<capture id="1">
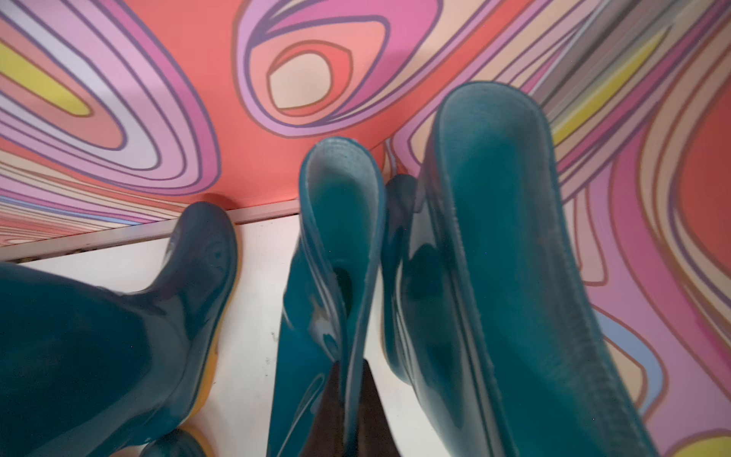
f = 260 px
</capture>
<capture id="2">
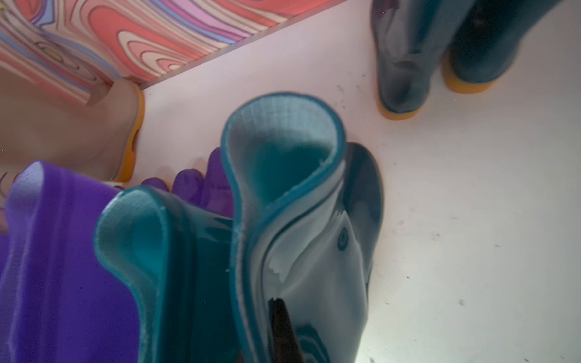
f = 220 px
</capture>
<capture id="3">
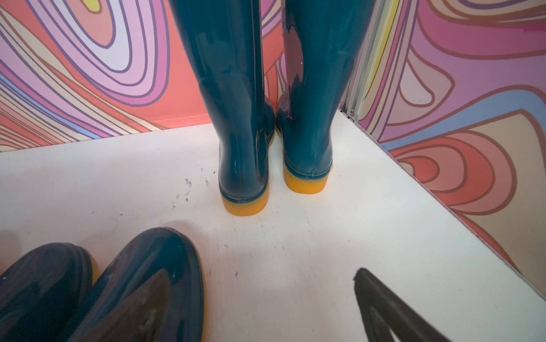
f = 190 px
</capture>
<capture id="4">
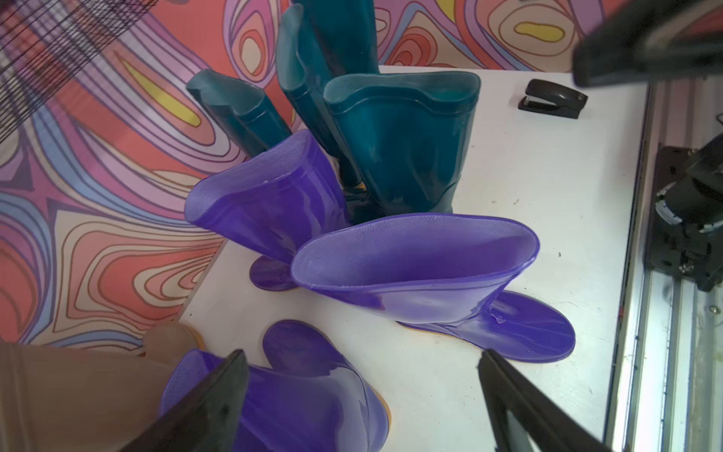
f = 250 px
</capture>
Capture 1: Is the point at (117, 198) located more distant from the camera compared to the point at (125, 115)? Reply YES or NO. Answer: YES.
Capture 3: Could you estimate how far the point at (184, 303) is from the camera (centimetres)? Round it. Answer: Roughly 14cm.
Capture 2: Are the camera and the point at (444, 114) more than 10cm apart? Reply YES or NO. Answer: YES.
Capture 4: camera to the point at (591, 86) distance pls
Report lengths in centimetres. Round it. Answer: About 9cm from the camera.
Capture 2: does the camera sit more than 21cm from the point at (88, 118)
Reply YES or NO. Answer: YES.
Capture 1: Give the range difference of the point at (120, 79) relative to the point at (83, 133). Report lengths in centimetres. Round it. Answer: Estimated -4cm.
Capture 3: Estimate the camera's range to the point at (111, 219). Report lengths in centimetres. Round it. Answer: It's roughly 23cm from the lens.
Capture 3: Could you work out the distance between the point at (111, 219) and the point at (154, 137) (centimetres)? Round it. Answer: Around 17cm, point to point.
